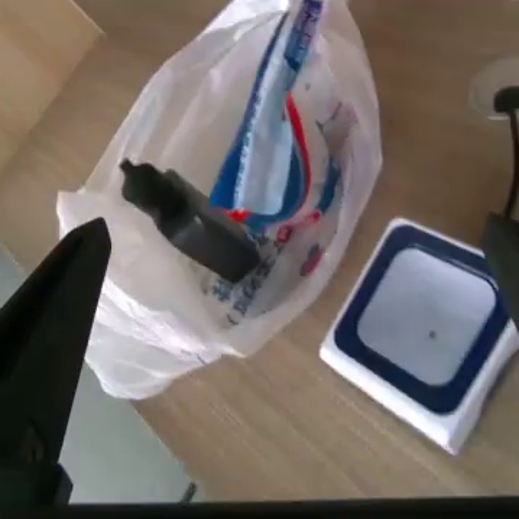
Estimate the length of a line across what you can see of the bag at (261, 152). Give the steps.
Actual span ≈ 36.2 cm
Endpoints: (91, 366), (358, 31)
Span in pixels = sqrt((358 - 91)^2 + (366 - 31)^2) = 428 px
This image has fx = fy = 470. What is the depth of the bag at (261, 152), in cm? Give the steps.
Depth = focal length * actual span / span in pixels = 470 * 36.2 / 428 = 39.8 cm
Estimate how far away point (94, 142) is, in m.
0.605
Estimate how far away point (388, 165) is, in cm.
40.6
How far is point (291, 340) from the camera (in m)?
0.376
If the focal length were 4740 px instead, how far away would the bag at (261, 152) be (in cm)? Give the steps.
Depth = focal length * actual span / span in pixels = 4740 * 36.2 / 428 = 400.9 cm
